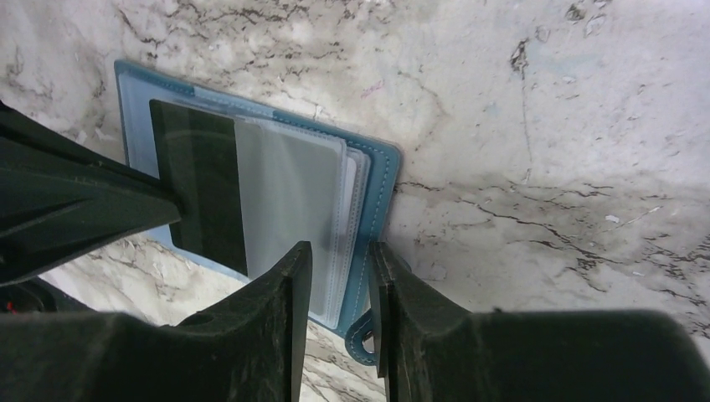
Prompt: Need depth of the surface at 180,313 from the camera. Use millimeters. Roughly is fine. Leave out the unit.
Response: 255

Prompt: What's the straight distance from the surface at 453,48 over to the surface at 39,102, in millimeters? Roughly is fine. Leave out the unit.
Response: 267

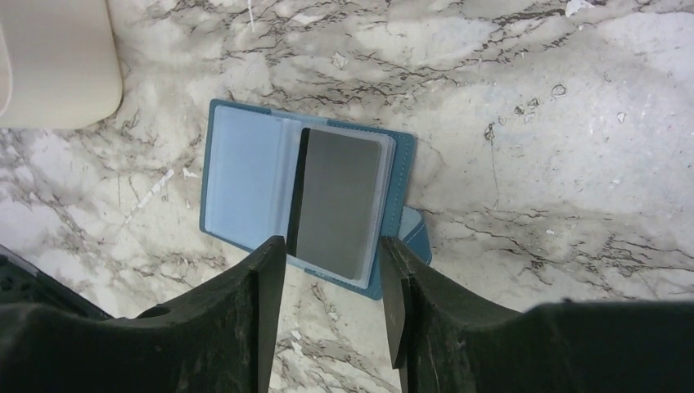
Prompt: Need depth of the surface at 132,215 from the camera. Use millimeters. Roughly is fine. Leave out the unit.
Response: 330

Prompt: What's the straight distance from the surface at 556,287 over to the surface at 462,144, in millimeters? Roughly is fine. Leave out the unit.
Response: 87

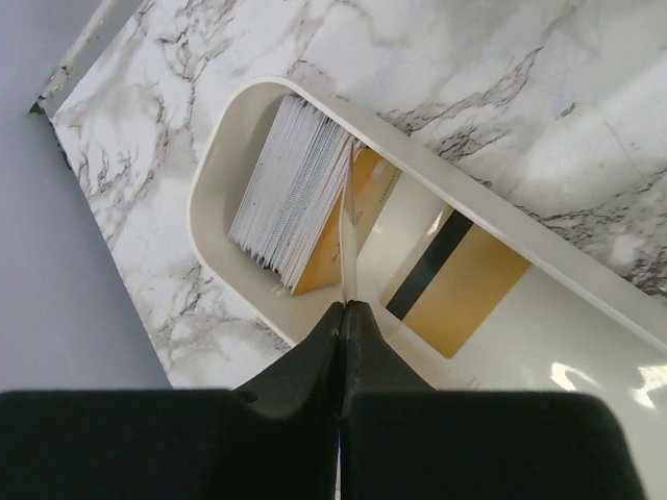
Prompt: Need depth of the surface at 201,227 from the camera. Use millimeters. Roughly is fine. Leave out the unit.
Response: 243

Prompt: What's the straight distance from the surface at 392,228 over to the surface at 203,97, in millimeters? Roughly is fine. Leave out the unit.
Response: 169

